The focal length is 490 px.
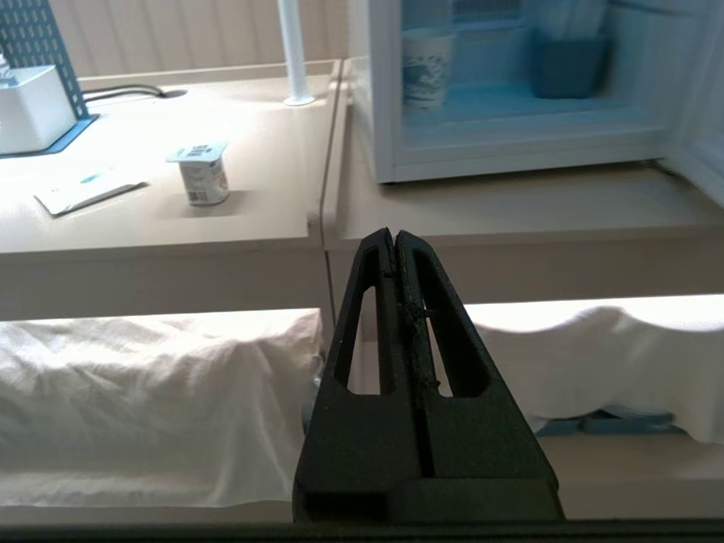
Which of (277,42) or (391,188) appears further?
(277,42)

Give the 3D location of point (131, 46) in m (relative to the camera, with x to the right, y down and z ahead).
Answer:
(-0.499, -0.487, 1.044)

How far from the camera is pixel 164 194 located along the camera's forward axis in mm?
613

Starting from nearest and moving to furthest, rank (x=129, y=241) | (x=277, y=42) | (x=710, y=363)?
(x=129, y=241)
(x=710, y=363)
(x=277, y=42)

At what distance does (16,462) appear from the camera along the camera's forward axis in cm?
85.4

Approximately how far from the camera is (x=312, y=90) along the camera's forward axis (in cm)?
95.5

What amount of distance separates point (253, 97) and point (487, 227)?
0.633 meters

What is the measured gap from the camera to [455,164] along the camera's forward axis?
0.570m

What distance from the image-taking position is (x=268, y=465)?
2.632 ft

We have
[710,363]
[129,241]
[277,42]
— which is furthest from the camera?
[277,42]

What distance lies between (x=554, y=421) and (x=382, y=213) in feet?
1.764

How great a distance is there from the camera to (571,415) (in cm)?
82.4

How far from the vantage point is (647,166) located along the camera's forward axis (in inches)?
23.76

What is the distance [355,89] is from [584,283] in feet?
1.466

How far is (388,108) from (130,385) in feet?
2.037

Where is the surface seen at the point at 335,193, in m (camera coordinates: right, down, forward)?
(-0.030, -0.085, 0.537)

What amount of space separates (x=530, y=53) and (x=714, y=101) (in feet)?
0.861

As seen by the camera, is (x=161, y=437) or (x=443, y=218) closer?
(x=443, y=218)

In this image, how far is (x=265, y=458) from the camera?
2.627 ft

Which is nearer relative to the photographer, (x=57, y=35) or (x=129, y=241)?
(x=129, y=241)

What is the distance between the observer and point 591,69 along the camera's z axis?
63.2 cm

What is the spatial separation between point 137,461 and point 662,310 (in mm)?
899

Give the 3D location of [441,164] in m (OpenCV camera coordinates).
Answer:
(0.092, -0.124, 0.568)
